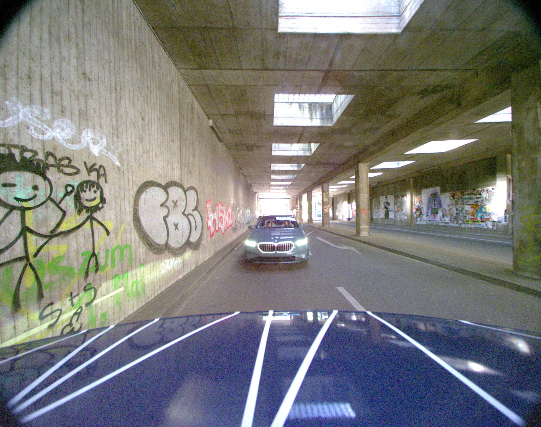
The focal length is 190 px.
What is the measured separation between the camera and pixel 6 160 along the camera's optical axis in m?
1.56

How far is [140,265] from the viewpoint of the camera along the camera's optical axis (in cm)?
313

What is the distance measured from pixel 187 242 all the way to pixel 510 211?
23.5ft

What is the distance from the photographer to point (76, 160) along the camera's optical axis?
213 centimetres

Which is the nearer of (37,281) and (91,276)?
(37,281)

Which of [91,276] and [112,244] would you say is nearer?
[91,276]

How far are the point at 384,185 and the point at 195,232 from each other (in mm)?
22613

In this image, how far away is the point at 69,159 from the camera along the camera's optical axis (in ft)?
6.76

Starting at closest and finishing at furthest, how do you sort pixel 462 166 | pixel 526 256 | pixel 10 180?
pixel 10 180 → pixel 526 256 → pixel 462 166

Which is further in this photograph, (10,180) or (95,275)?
(95,275)

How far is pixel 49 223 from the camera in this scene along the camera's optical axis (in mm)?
1854

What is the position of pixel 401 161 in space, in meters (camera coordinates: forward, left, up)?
(12.40, -8.48, 3.56)

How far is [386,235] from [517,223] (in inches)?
354

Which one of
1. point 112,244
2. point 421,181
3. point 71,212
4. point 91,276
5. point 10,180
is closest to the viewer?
point 10,180

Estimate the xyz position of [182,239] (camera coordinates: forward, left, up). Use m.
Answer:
(4.62, 2.16, -0.59)

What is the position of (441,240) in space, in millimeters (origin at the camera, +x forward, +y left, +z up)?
(10272, -9185, -1343)

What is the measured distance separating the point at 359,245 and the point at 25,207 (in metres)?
9.92

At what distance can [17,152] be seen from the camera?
162 centimetres

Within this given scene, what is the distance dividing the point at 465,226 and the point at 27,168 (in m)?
19.2

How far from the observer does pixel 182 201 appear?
185 inches

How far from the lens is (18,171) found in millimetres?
1634

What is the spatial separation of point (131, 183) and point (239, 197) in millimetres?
10880

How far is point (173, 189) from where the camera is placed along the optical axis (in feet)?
13.8
